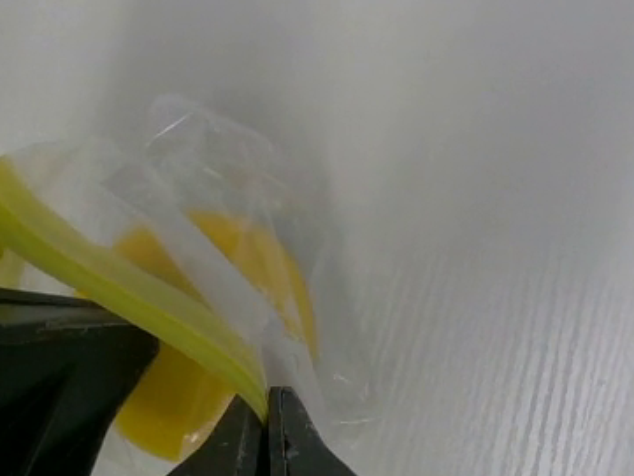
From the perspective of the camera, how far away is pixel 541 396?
0.744 feet

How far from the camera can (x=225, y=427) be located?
0.113 m

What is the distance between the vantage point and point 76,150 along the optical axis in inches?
9.62

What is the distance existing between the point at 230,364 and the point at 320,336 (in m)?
0.105

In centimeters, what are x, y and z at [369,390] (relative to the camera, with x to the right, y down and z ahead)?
(1.8, 5.2, 23.2)

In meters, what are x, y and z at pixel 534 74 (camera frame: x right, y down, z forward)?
(0.071, -0.053, 0.234)

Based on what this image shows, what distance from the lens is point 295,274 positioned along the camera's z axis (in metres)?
0.228

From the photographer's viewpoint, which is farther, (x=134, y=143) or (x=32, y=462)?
(x=134, y=143)

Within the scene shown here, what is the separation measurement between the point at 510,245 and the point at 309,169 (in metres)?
0.071

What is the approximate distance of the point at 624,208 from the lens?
0.751 ft

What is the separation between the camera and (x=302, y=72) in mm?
241

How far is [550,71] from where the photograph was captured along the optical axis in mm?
234

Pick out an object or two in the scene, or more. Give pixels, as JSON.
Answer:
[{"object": "round yellow fake food", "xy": [176, 390]}]

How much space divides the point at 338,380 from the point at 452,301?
0.153 feet

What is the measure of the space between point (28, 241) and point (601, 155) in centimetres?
18.2

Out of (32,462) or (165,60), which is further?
(165,60)

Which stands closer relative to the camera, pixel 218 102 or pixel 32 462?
pixel 32 462

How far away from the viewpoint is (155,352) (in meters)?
0.175
